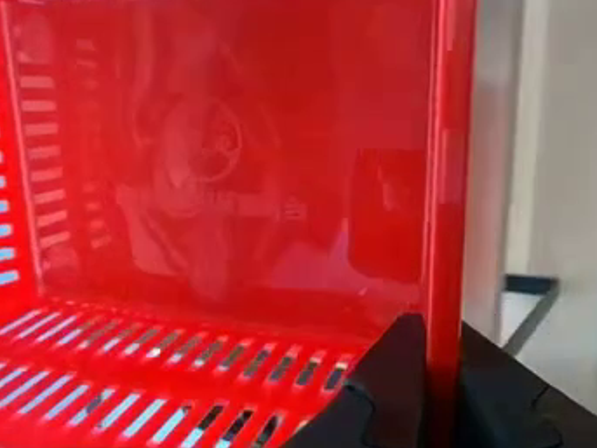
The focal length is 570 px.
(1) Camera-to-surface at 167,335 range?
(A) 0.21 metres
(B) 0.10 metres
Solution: (A) 0.21 metres
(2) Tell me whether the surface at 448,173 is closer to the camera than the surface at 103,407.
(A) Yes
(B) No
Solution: (A) Yes
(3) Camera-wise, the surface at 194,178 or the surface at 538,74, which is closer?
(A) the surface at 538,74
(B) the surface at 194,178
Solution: (B) the surface at 194,178
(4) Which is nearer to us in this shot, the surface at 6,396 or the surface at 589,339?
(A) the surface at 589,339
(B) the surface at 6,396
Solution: (B) the surface at 6,396
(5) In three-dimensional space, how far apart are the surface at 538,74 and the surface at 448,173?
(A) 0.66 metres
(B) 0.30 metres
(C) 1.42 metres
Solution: (B) 0.30 metres
